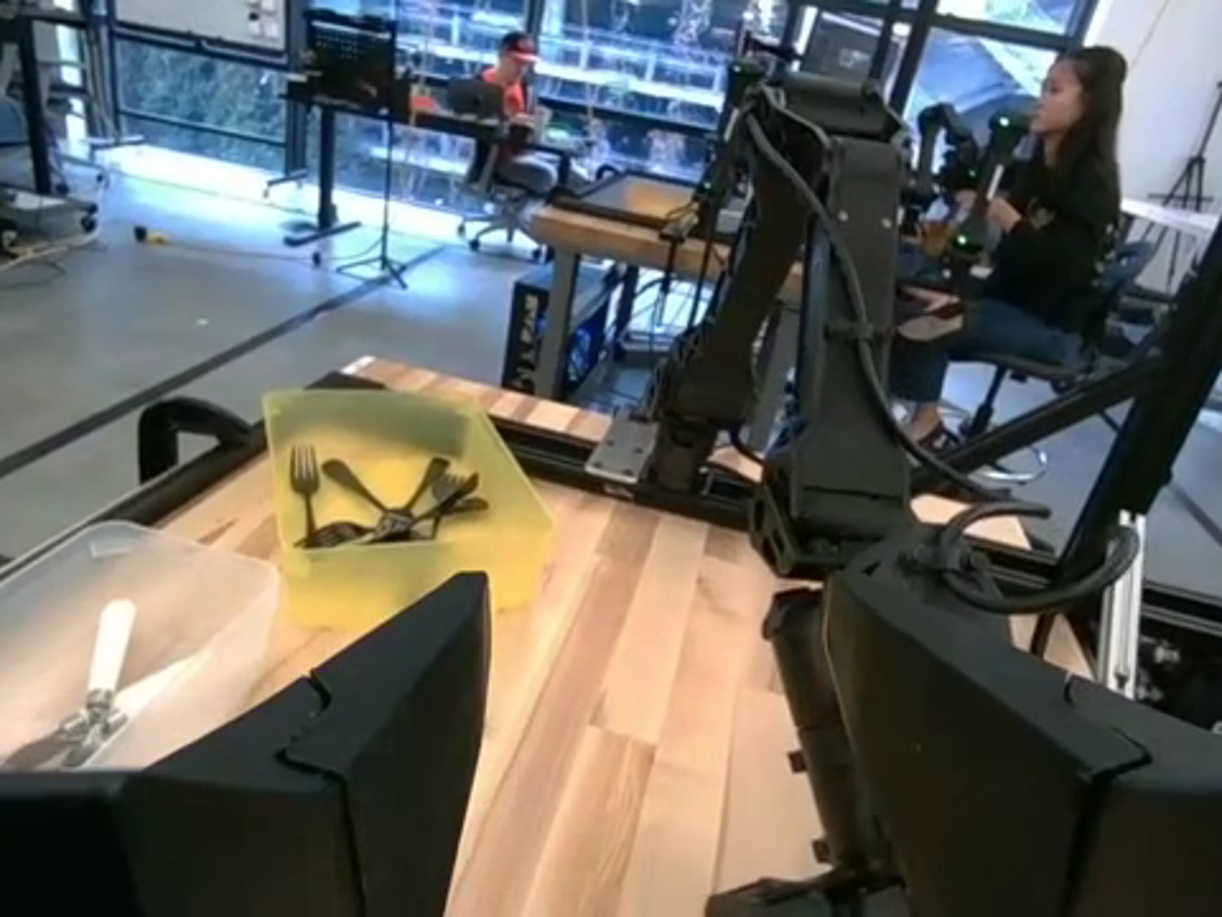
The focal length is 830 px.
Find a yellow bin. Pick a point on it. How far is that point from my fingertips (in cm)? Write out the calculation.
Where the fingertips would meet: at (660, 610), depth ~ 11.0 cm
Yellow bin: at (380, 431), depth ~ 76.0 cm
Forward = object depth - fingertip depth = 76.0 - 11.0 = 65.0 cm
Right of the fingertips ~ -19.7 cm
Down from the fingertips ~ -5.1 cm
Straight-line distance = sqrt(forward**2 + right**2 + down**2) = sqrt(65.0**2 + (-19.7)**2 + (-5.1)**2) = 68.1 cm
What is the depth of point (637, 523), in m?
0.733
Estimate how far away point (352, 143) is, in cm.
444.3
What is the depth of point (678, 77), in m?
4.076
